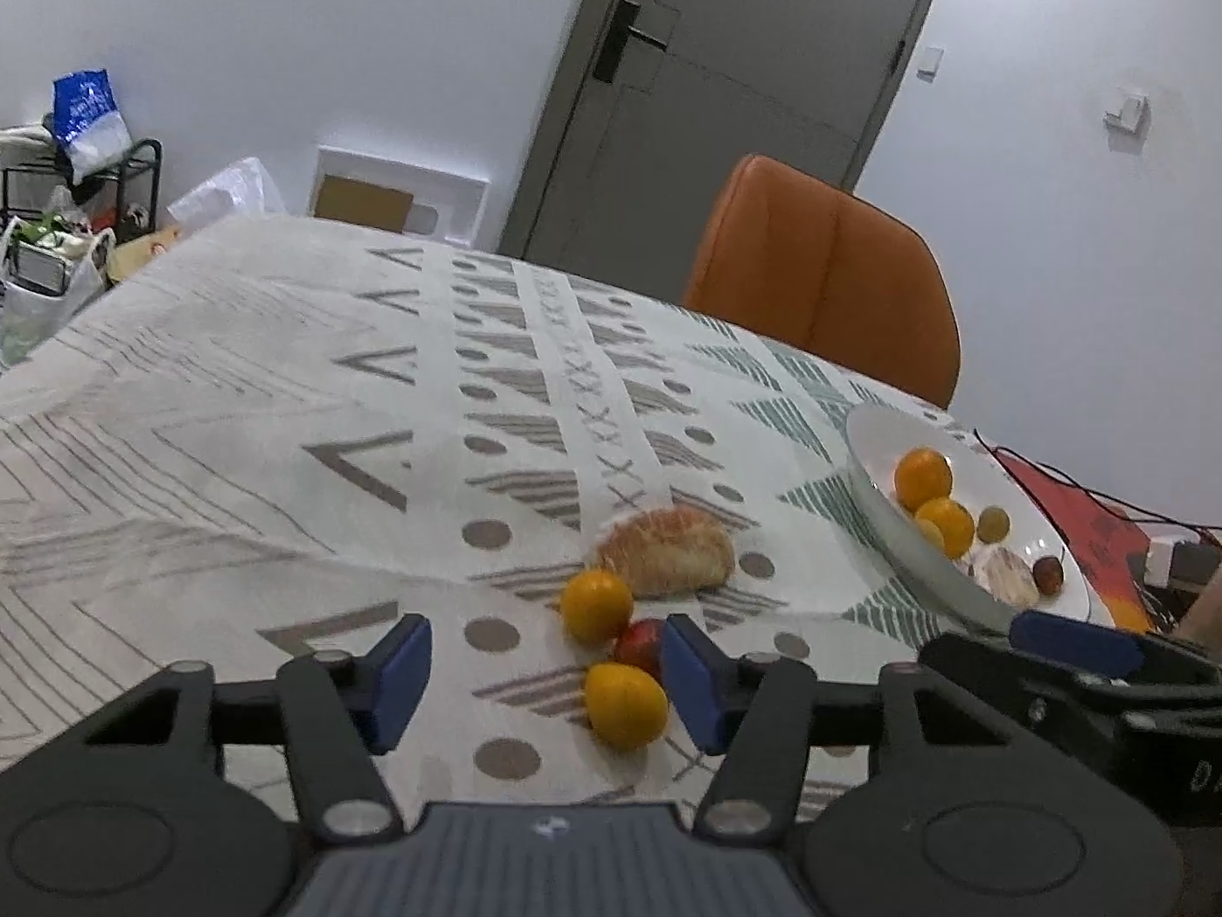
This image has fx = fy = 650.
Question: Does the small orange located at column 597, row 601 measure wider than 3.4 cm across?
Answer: No.

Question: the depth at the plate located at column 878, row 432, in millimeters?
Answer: Estimated at 389 mm.

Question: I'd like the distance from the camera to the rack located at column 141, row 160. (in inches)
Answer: Its depth is about 52.8 in.

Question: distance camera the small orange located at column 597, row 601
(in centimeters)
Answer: 21.0 cm from the camera.

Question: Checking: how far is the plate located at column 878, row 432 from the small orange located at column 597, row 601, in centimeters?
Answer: That's roughly 27.8 cm.

